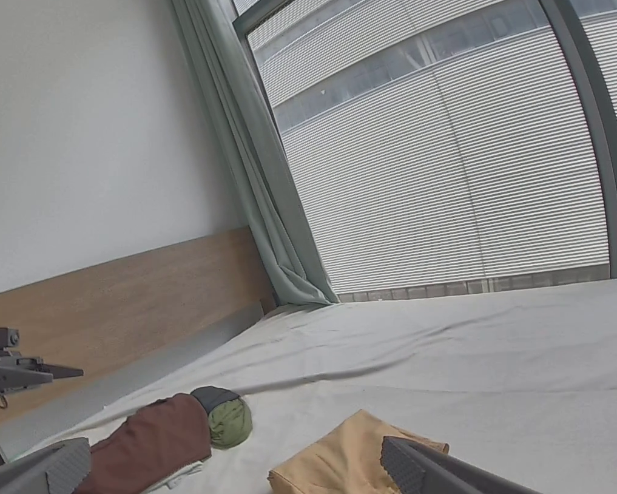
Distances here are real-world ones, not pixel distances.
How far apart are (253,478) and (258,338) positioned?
772 mm

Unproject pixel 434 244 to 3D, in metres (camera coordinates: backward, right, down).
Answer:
(-1.335, 0.533, -0.015)

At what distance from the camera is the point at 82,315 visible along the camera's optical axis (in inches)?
34.21

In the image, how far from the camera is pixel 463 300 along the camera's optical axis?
115.3 centimetres

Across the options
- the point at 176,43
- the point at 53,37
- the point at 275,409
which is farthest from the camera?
the point at 176,43

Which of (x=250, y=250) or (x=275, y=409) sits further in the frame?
(x=250, y=250)

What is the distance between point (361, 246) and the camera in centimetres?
149.2

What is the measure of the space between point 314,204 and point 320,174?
15.0 cm

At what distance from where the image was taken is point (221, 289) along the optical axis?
1.42 metres

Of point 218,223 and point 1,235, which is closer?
point 1,235

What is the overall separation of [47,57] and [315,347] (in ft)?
5.31

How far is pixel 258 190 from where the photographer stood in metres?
1.53

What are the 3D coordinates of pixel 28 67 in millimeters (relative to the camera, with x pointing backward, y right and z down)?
(-871, -1078, -792)

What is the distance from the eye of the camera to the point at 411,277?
1.40 m

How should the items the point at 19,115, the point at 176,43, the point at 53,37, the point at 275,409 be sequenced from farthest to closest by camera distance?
the point at 176,43, the point at 53,37, the point at 19,115, the point at 275,409

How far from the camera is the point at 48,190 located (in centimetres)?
89.0

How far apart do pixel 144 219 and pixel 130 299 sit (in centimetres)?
36.5

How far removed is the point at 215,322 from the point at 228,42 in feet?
4.66

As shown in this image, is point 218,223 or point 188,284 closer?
point 188,284

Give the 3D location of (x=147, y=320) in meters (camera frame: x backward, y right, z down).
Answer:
(-1.074, -0.610, 0.276)

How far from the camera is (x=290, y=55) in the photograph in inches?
60.15

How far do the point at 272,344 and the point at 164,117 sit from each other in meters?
1.20

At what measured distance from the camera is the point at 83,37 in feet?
3.62
